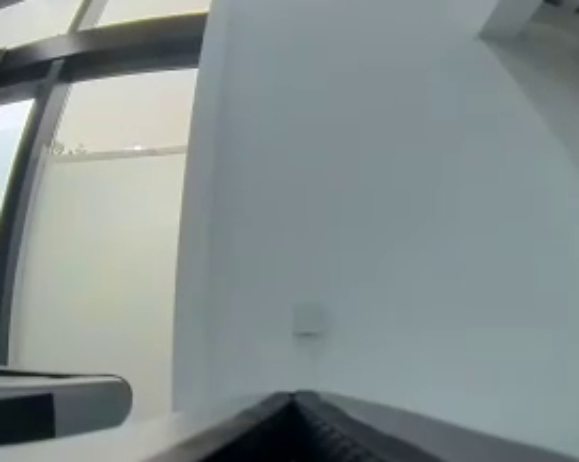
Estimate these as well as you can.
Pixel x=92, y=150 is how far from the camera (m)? approx. 1.33 m
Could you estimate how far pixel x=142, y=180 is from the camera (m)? approx. 1.27 m
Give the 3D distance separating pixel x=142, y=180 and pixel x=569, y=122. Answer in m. approx. 1.81 m
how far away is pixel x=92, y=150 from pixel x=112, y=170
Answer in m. approx. 0.17 m
